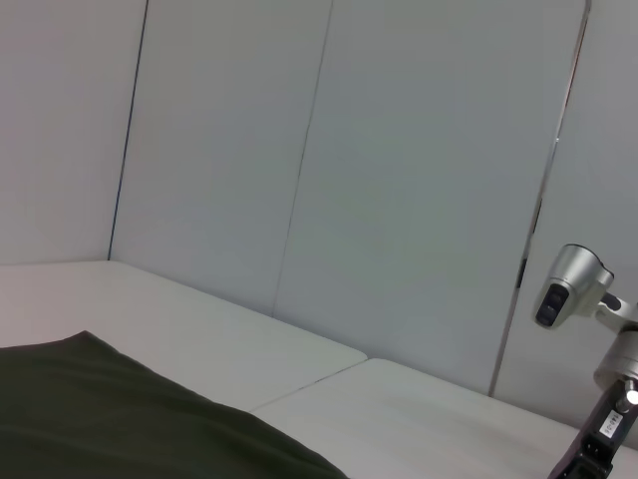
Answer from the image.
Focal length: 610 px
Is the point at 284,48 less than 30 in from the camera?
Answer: No.
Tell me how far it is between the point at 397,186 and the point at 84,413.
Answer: 21.2 in.
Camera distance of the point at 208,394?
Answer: 26.0 in.
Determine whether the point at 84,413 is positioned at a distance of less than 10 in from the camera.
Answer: No.
